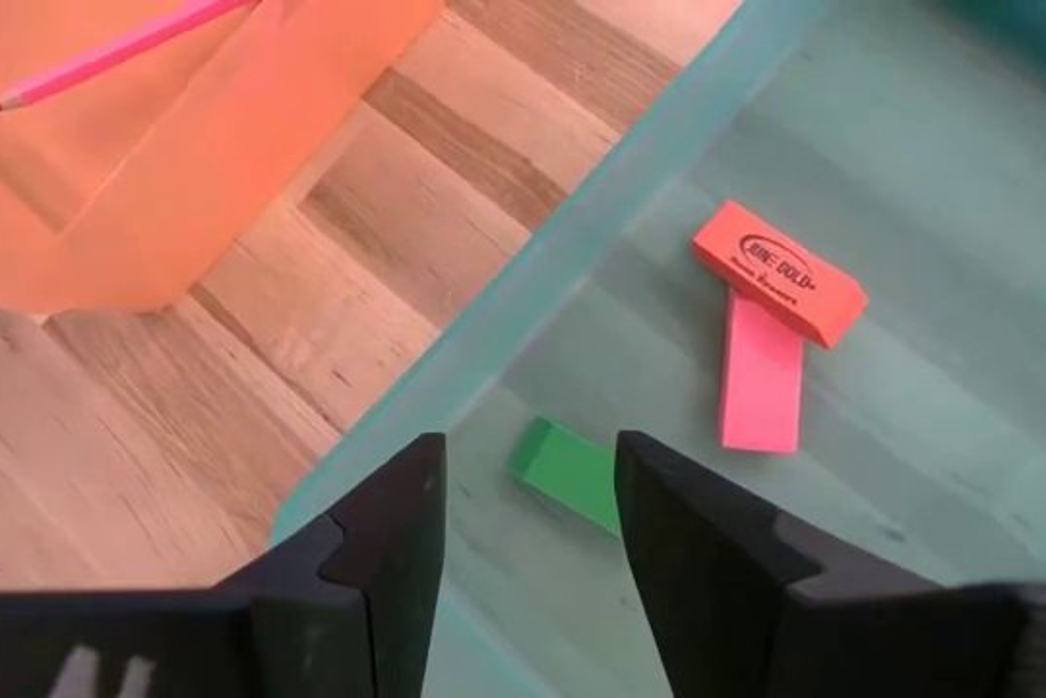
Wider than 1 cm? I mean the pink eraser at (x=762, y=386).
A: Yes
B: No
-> A
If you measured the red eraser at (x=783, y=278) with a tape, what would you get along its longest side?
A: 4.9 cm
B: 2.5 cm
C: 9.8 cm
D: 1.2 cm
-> A
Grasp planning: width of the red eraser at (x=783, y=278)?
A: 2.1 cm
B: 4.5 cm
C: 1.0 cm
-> A
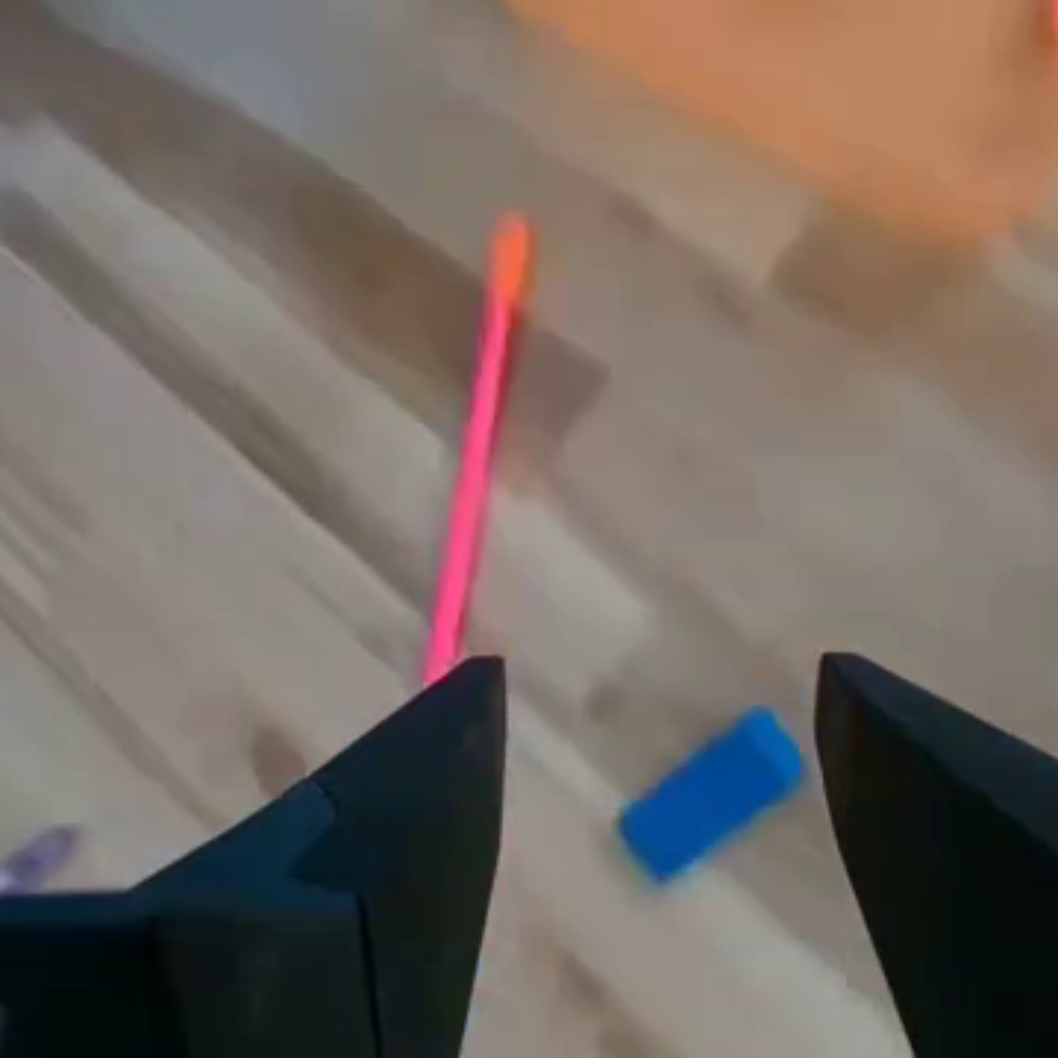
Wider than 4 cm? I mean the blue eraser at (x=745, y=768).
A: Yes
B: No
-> B
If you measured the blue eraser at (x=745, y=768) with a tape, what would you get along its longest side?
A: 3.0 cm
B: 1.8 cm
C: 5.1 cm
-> C
